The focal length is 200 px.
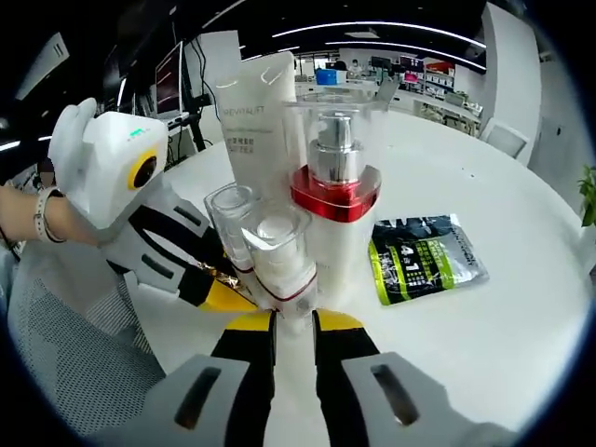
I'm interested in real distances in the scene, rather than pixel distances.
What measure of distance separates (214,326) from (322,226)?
15.2cm

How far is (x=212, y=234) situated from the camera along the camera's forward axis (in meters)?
0.155

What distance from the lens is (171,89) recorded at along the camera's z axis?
16.27 inches

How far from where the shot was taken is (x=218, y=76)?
8.2 centimetres

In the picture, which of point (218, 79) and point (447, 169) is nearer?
point (218, 79)

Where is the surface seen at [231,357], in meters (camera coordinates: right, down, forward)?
(-0.026, 0.053, 0.061)

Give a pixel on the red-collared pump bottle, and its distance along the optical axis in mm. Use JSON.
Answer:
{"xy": [333, 219], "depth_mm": 82}

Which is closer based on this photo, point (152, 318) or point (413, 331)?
point (413, 331)

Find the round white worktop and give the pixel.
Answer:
(521, 345)

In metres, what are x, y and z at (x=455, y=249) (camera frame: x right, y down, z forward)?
(0.199, 0.033, 0.184)

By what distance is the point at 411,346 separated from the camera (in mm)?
124

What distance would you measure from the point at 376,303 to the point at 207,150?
58.4 cm

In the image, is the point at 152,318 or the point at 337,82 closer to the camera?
the point at 152,318

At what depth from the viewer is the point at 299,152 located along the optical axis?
89 mm

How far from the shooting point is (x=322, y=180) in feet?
0.266

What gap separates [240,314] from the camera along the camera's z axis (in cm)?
16.9

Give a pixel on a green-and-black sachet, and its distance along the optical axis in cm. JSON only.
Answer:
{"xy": [424, 256], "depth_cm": 18.7}

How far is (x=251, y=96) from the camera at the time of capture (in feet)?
0.258

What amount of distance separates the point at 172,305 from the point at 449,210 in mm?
402

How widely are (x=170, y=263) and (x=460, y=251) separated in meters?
0.300
